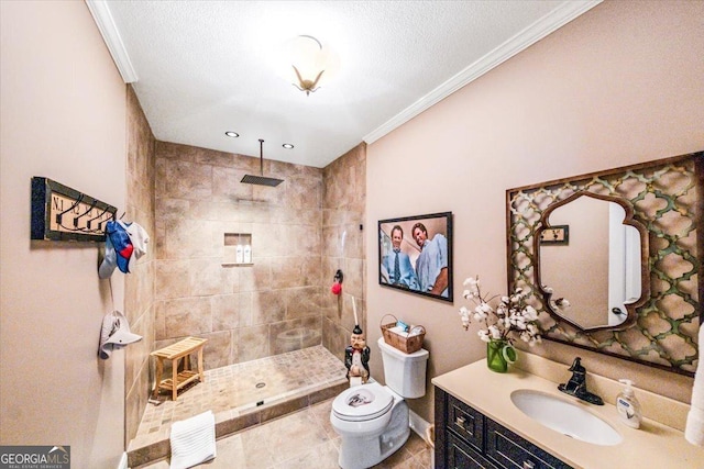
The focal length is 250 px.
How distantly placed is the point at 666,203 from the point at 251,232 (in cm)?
329

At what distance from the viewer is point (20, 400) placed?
72 cm

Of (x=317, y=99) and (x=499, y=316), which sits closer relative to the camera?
(x=499, y=316)

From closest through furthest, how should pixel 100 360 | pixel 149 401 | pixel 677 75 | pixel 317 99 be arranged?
1. pixel 677 75
2. pixel 100 360
3. pixel 317 99
4. pixel 149 401

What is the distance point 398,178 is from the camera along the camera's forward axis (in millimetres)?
2232

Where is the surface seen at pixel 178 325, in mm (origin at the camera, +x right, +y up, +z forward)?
(-1892, -997, 2738)

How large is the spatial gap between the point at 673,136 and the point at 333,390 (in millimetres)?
2864

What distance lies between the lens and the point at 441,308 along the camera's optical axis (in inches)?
71.7

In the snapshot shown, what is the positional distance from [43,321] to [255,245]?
2.34 m

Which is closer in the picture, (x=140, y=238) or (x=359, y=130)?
(x=140, y=238)

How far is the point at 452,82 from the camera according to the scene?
1697mm

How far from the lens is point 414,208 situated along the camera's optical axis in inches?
81.7

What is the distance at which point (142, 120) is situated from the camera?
2088 mm

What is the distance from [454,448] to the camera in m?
1.22

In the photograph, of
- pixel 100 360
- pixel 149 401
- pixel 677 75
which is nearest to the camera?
pixel 677 75

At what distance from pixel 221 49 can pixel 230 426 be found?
2.73 meters

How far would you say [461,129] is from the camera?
1.70m

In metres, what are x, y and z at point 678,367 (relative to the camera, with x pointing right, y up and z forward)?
(1.20, -0.49, 0.92)

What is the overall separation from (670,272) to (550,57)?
1120 mm

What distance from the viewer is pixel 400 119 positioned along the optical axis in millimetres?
2154

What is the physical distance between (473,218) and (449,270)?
40 cm

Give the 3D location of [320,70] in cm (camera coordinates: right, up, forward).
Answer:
(-17, 90, 138)

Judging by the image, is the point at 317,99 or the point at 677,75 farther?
the point at 317,99
